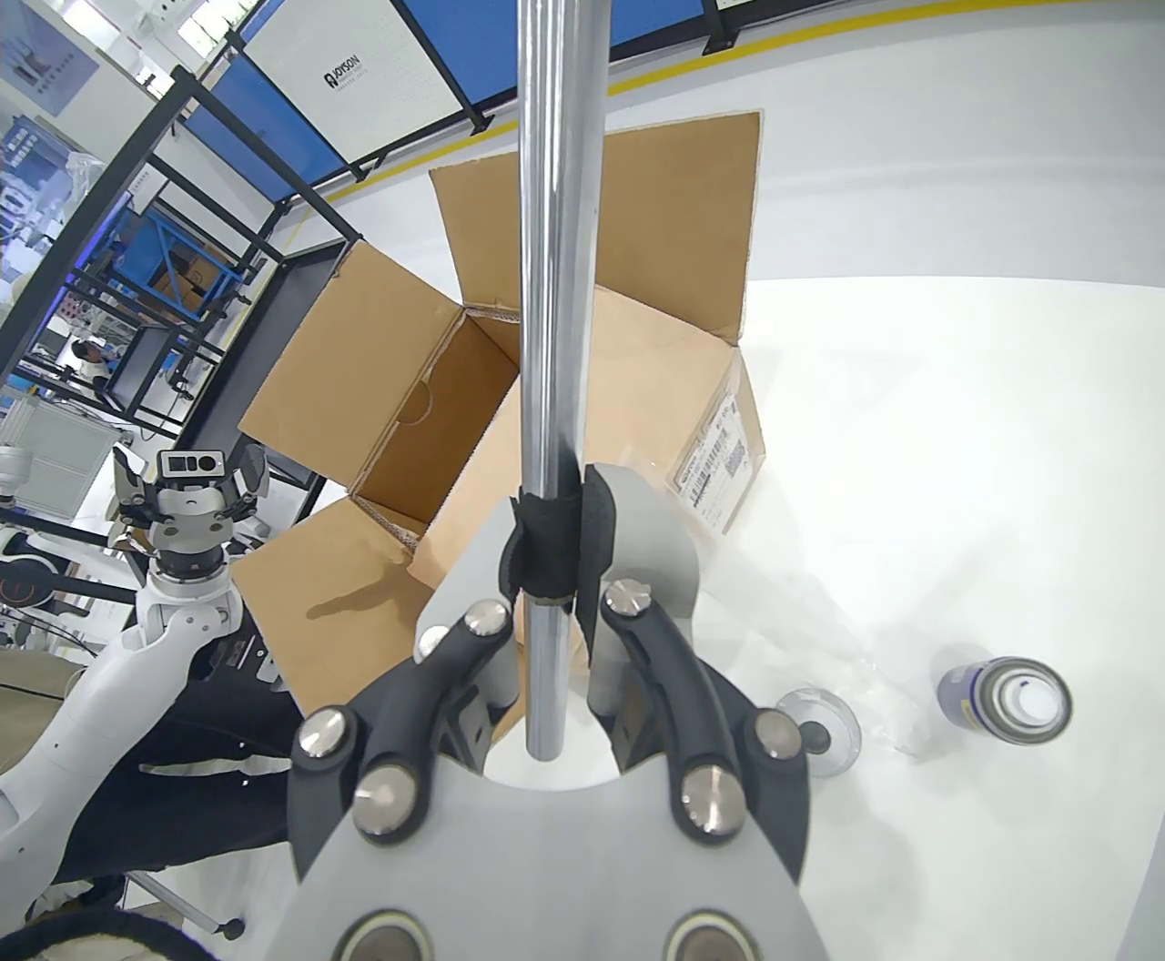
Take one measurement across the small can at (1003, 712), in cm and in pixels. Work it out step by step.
True size ≈ 4.1 cm
Edge pixels: (1003, 657), (1003, 742)
Size in pixels = 742 − 657 = 85 px
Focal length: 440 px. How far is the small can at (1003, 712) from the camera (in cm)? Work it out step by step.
Distance from the camera = focal length × true size ÷ size in pixels = 440 × 4.1 ÷ 85 = 21.2 cm
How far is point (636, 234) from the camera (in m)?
0.29
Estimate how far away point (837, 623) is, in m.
0.34
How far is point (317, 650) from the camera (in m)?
0.31
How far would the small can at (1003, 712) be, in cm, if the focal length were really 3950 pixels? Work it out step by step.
Distance from the camera = focal length × true size ÷ size in pixels = 3950 × 4.1 ÷ 85 = 190.5 cm
